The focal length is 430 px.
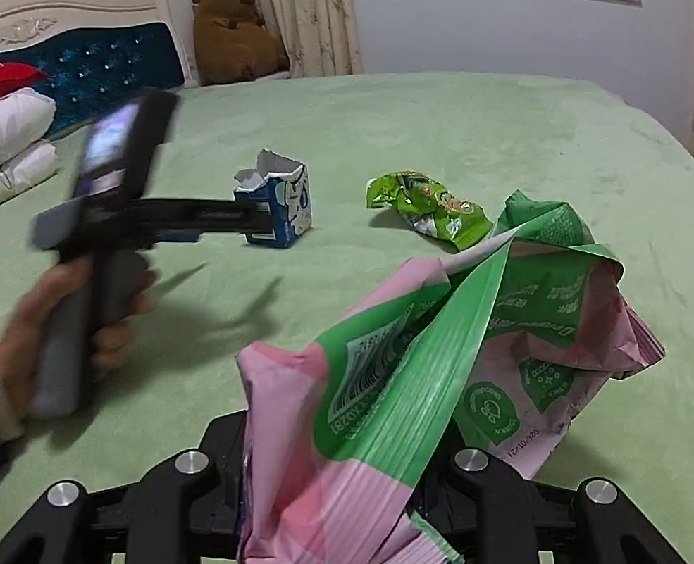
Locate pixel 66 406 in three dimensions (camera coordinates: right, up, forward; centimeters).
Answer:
(-18.1, -8.2, 23.1)

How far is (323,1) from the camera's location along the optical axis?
1.987 m

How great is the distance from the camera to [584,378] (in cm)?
15.1

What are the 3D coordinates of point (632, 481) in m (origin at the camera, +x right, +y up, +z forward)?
(0.143, -0.101, 0.166)

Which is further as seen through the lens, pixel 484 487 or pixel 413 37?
pixel 413 37

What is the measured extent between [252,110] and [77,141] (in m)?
0.699

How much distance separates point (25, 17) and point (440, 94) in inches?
66.47

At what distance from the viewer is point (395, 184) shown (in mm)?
431

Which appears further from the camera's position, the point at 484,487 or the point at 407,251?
the point at 407,251

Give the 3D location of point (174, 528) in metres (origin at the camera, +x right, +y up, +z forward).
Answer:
(-0.030, -0.043, 0.063)

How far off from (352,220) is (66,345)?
12.22 inches

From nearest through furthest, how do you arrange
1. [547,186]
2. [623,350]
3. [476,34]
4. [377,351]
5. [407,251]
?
[377,351], [623,350], [407,251], [547,186], [476,34]

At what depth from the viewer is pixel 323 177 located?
0.592 meters

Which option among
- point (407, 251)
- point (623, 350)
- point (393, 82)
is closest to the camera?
point (623, 350)

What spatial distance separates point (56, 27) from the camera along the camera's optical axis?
4.306 ft

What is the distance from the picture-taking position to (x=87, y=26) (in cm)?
143.9

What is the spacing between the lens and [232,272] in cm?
39.5

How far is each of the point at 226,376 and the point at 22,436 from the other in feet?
0.535

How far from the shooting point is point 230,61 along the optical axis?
6.704 feet

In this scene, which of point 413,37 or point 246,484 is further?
point 413,37

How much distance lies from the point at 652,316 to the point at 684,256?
0.124 metres

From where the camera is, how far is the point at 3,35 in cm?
110.2

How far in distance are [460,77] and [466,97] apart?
463mm
